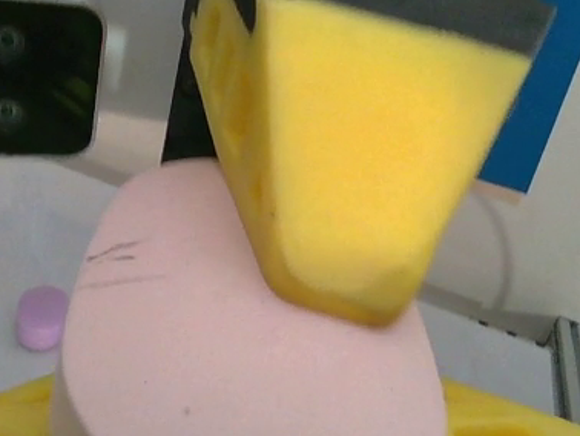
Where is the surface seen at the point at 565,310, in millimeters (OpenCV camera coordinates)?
(304, 101, 712)

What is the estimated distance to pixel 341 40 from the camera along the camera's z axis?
7.0 cm

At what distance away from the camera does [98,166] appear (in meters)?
0.85

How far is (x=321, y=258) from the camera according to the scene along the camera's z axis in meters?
0.07

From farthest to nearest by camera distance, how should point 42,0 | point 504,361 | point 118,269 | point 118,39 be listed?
point 504,361 > point 118,39 > point 42,0 > point 118,269

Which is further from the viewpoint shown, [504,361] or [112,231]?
[504,361]

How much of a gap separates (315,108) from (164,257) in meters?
0.03

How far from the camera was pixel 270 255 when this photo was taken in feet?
0.23

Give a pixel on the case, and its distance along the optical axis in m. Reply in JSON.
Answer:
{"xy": [227, 372], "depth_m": 0.062}

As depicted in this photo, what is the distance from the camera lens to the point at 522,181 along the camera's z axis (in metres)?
0.67

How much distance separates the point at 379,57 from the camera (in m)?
0.07

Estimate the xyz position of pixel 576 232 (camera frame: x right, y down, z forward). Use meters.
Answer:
(0.303, 0.014, 0.677)

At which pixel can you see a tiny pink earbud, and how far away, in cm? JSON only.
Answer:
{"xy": [42, 317], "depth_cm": 48.0}

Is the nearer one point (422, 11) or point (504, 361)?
point (422, 11)

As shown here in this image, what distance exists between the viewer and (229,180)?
0.08 meters

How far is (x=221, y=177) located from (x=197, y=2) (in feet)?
0.12

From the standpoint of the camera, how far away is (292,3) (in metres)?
0.07

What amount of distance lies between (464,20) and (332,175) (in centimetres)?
3.0

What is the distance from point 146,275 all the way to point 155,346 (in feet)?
0.03
